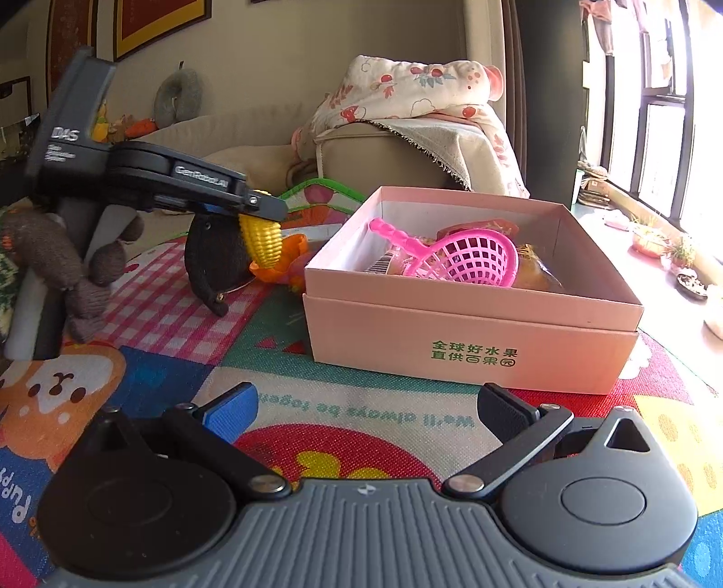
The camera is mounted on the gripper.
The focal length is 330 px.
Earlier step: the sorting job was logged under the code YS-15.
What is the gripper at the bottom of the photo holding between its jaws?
It isn't holding anything; its jaws are open and empty.
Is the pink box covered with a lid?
No, it's open.
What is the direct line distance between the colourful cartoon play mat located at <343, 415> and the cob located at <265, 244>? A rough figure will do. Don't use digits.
six inches
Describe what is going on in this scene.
An open pink box with a pink slotted scoop and other items in it sits on a colourful patterned surface in a bright room. On the left, a gloved hand is by a second hand-held gripper, which has a yellow, corn-like object at its tip. Behind the box are a sofa and a patterned blanket, with large windows on the right.
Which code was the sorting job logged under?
YS-15
